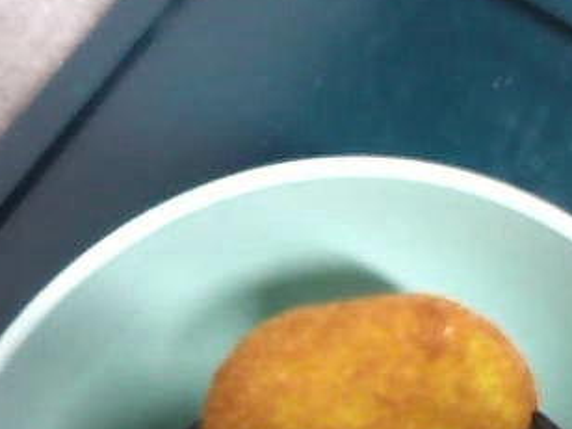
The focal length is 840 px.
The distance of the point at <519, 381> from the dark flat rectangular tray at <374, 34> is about 11.8 cm.
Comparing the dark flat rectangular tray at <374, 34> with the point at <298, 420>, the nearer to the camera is the point at <298, 420>.
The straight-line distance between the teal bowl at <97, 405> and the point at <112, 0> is 10.4 cm.
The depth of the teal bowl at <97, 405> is 14.7 cm.
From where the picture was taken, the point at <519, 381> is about 10.5 cm away.
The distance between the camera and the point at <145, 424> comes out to 15.6 cm.
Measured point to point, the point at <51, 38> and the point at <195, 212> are 9.0 cm apart.
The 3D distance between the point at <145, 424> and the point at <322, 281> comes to 4.1 cm.
